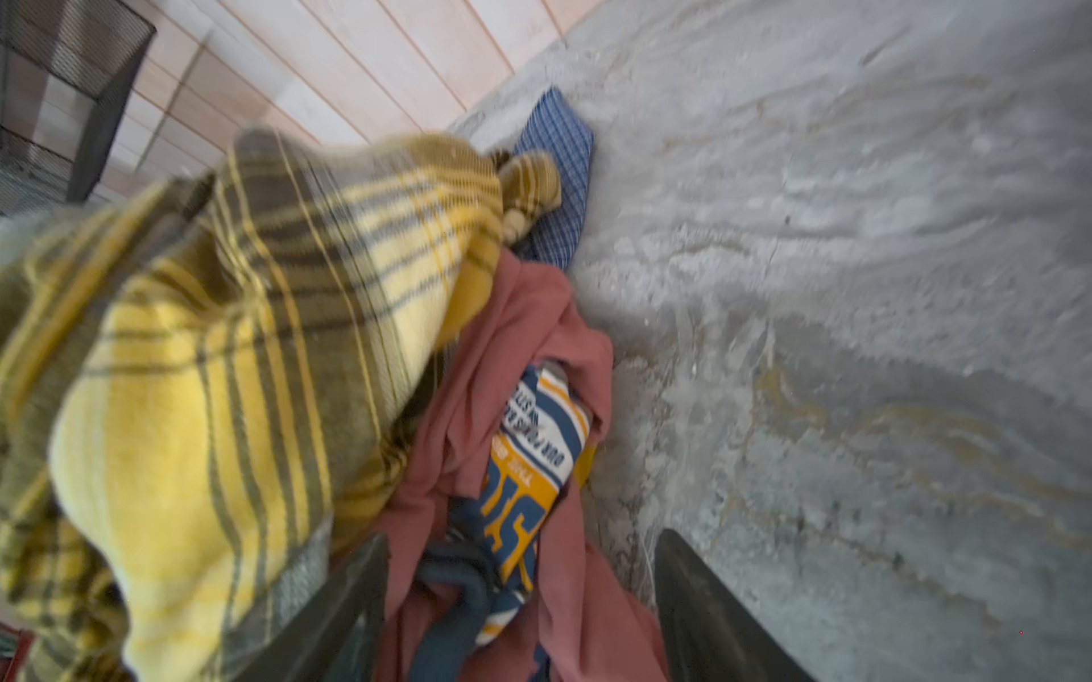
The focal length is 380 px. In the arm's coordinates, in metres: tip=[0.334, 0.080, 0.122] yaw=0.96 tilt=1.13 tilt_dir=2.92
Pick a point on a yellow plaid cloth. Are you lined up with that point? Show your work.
Yellow plaid cloth: at (225, 323)
Going straight down, the gripper lands at: (667, 556)
Offset right in the image ≈ -0.054 m
Offset up in the image ≈ 0.053 m
Image right, in the arm's axes = (cos(yaw), sin(yaw)) = (cos(0.96), sin(0.96)) = (0.574, 0.819)
Image up, in the arm's axes = (-sin(yaw), cos(yaw)) = (-0.819, 0.574)
Move = offset right * image right + offset up * image up = -0.054 * (0.574, 0.819) + 0.053 * (-0.819, 0.574) = (-0.074, -0.014) m
Target = tip + move = (0.334, 0.080) + (-0.074, -0.014) = (0.260, 0.066) m
Length of the move = sqrt((-0.074)^2 + (-0.014)^2) = 0.075 m
Lined up (within 0.02 m)? 0.075 >= 0.02, so no
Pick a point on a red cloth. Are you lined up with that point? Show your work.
Red cloth: at (597, 631)
Going straight down, the gripper lands at: (667, 556)
Offset right in the image ≈ -0.018 m
Offset up in the image ≈ -0.023 m
Image right, in the arm's axes = (cos(yaw), sin(yaw)) = (cos(0.96), sin(0.96)) = (0.574, 0.819)
Image up, in the arm's axes = (-sin(yaw), cos(yaw)) = (-0.819, 0.574)
Move = offset right * image right + offset up * image up = -0.018 * (0.574, 0.819) + (-0.023) * (-0.819, 0.574) = (0.009, -0.028) m
Target = tip + move = (0.334, 0.080) + (0.009, -0.028) = (0.343, 0.052) m
Length of the move = sqrt(0.009^2 + (-0.028)^2) = 0.029 m
Lined up (within 0.02 m)? 0.029 >= 0.02, so no
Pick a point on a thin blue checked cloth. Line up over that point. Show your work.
Thin blue checked cloth: at (555, 131)
Going straight down, the gripper lands at: (667, 556)
Offset right in the image ≈ -0.020 m
Offset up in the image ≈ 0.267 m
Image right, in the arm's axes = (cos(yaw), sin(yaw)) = (cos(0.96), sin(0.96)) = (0.574, 0.819)
Image up, in the arm's axes = (-sin(yaw), cos(yaw)) = (-0.819, 0.574)
Move = offset right * image right + offset up * image up = -0.020 * (0.574, 0.819) + 0.267 * (-0.819, 0.574) = (-0.230, 0.137) m
Target = tip + move = (0.334, 0.080) + (-0.230, 0.137) = (0.104, 0.217) m
Length of the move = sqrt((-0.230)^2 + 0.137^2) = 0.268 m
Already lined up (within 0.02 m)? 0.268 >= 0.02, so no
